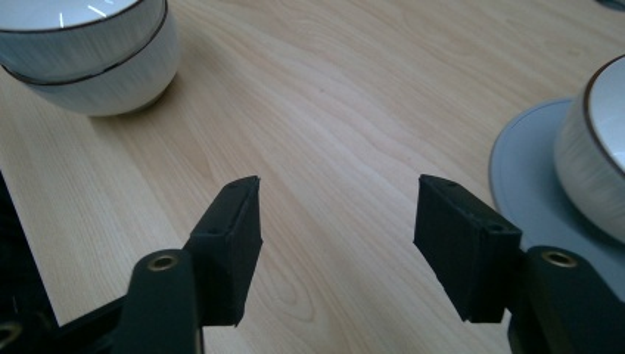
Let me know the depth of pixel (363, 255). 19.9 cm
what depth is pixel (501, 182) at 21.2 cm
Which is nearer in depth, pixel (462, 44) or pixel (112, 204)? Pixel (112, 204)
